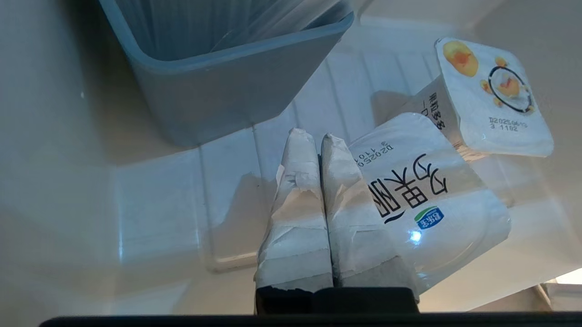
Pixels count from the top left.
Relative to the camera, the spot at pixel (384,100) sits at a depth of 12.0 inches.
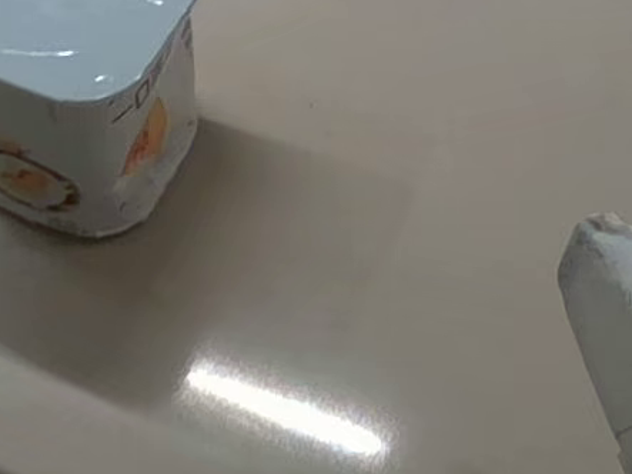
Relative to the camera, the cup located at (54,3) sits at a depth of 5.5 inches.
